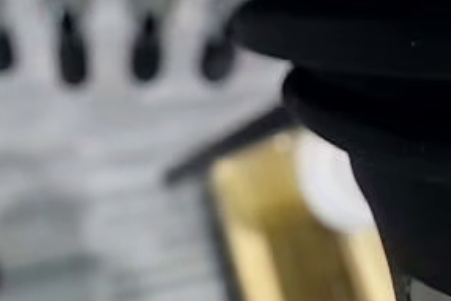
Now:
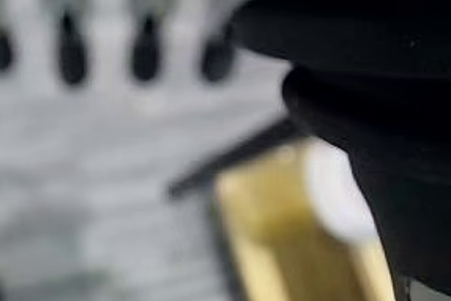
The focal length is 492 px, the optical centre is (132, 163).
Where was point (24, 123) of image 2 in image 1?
[25, 107]
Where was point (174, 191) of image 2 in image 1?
[171, 178]
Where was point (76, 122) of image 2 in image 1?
[76, 107]
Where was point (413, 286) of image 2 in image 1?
on the gripper
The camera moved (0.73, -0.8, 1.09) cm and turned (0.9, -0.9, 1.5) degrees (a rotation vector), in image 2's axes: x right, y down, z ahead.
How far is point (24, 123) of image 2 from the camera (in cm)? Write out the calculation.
Same point in image 1: (25, 107)
Lens distortion: small
Without the rotation = (25, 107) rotated by (-0.9, 0.9, -1.5) degrees = (32, 118)
Disparity in x = 32 − 24 = 8 px, too small to triangulate
Depth by eye ≈ 63.3 cm
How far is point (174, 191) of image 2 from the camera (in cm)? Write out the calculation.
Same point in image 1: (171, 178)
Lens distortion: small
Without the rotation = (171, 178) rotated by (-0.9, 0.9, -1.5) degrees = (179, 185)
Disparity in y = 185 − 191 = -6 px, too small to triangulate
Depth by eye ≈ 65.8 cm
